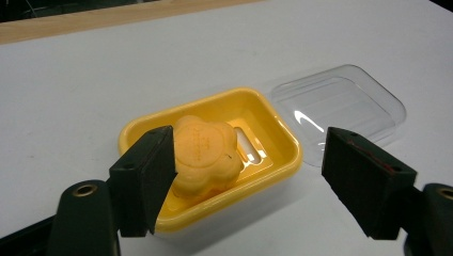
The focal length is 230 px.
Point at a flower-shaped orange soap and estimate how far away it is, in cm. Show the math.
Pixel: (208, 159)
Edge pixels: (206, 193), (209, 123)
Span in pixels = sqrt((209 - 206)^2 + (193 - 123)^2) = 70 px
Physical span: about 5.1 cm
Depth = focal length * physical span / span in pixels = 230 * 5.1 / 70 = 16.8 cm
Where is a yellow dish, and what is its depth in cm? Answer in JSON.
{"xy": [269, 147], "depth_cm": 20.5}
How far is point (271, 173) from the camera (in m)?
0.166
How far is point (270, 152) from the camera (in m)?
0.204
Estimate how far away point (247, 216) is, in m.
0.182
